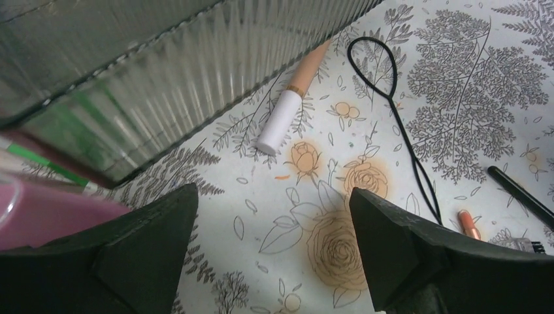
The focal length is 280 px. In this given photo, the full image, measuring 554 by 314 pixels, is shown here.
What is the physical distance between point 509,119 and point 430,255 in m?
0.182

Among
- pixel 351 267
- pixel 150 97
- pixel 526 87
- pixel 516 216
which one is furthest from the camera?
pixel 526 87

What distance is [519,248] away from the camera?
0.160m

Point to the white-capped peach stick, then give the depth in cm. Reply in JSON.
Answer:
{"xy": [287, 108], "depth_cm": 16.7}

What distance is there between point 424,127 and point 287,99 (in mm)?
95

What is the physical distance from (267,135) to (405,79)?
113 millimetres

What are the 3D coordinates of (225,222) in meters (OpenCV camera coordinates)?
(-0.028, 0.033, 0.150)

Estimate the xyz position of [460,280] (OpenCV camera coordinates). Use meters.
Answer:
(0.040, 0.026, 0.061)

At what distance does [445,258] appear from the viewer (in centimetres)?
6.7

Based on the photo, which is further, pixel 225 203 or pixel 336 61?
pixel 336 61

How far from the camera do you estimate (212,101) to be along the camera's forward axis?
0.099 meters

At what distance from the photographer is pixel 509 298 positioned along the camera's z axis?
5.3cm

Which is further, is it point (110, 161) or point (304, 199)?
point (304, 199)

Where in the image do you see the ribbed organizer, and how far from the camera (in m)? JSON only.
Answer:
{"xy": [196, 72], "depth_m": 0.082}

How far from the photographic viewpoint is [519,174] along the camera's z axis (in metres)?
0.180

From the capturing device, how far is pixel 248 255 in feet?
0.477

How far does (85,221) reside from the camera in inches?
4.69

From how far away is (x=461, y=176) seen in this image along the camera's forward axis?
6.88 inches

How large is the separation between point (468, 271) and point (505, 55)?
236 millimetres
